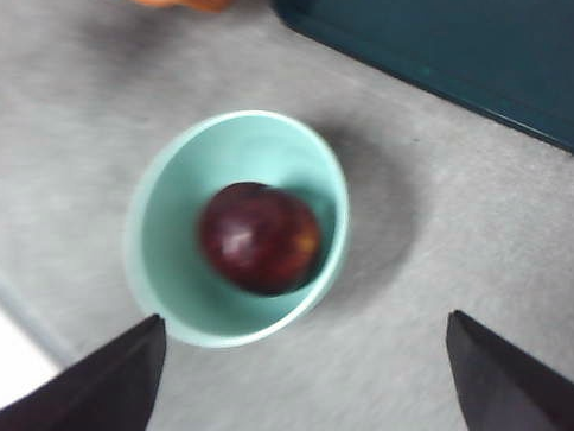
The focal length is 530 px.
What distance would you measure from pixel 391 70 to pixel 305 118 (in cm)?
6.0

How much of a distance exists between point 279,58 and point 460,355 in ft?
0.917

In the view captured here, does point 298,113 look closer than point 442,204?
No

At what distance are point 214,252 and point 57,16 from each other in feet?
0.990

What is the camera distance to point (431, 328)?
274 mm

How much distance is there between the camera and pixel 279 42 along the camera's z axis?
0.357m

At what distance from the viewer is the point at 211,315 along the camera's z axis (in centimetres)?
28.2

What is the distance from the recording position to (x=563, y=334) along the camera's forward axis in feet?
0.820

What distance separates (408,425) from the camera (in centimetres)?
26.7

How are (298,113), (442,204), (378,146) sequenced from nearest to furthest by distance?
(442,204) → (378,146) → (298,113)

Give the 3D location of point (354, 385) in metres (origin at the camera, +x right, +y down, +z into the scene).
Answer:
(0.035, 0.089, 0.283)

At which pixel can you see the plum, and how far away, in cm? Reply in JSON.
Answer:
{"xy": [261, 239], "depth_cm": 26.0}

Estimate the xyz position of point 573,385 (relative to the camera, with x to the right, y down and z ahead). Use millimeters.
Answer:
(47, 28, 87)

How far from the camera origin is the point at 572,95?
10.68 inches

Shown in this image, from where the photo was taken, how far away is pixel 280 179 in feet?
1.034

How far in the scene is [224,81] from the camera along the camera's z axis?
0.366 metres

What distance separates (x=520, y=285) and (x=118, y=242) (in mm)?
252

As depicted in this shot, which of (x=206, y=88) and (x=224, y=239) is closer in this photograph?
(x=224, y=239)
